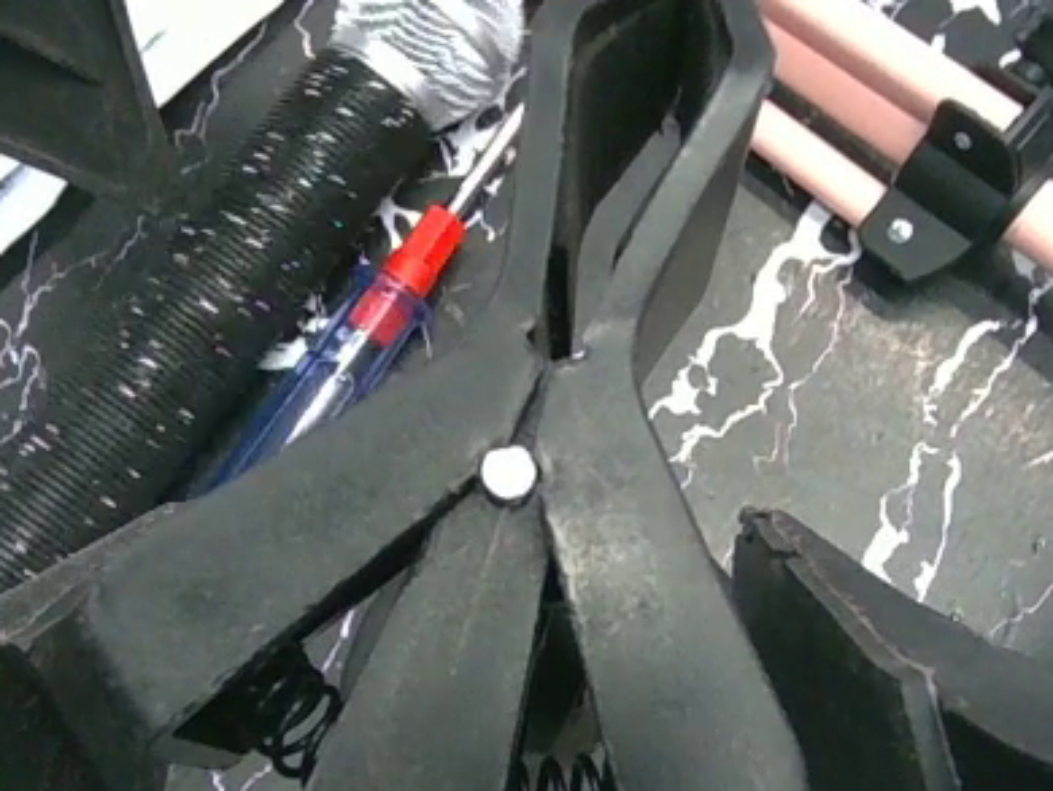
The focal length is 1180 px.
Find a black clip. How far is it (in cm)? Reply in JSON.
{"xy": [970, 174], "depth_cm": 29.1}
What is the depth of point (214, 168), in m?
0.346
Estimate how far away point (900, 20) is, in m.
0.349
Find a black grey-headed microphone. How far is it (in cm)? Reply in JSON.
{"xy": [414, 66], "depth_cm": 31.8}
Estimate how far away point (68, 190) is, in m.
0.348
